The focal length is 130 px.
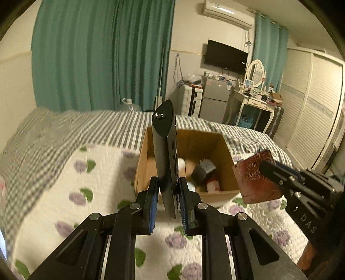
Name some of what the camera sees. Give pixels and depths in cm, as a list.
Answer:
- black adapter (203, 171): 31.6 cm
- wall TV (226, 56): 159.3 cm
- open cardboard box (215, 194): 22.7 cm
- white cylinder (182, 165): 36.8 cm
- dressing table (256, 101): 160.4 cm
- white floral quilt (97, 194): 28.6 cm

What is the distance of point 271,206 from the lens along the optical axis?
24.0cm

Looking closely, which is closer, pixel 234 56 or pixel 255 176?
pixel 255 176

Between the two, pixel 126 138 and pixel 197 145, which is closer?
pixel 197 145

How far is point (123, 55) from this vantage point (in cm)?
171.5

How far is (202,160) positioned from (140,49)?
2.130 meters

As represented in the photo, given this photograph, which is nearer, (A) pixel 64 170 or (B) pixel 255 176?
(B) pixel 255 176

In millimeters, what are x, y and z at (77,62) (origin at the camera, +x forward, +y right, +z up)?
(900, -915, 857)

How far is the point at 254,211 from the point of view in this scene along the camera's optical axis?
0.271m

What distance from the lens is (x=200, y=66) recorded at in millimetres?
1785

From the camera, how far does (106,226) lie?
6.1 cm

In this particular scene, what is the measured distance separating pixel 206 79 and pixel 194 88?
22.5cm

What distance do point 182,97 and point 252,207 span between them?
1688mm

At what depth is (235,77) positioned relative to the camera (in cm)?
181.3

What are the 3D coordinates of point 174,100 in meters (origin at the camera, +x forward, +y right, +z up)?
(2.164, 0.128, 0.803)

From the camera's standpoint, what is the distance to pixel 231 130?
0.604 meters

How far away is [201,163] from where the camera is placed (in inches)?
12.88

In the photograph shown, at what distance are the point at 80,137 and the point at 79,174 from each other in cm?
16.1
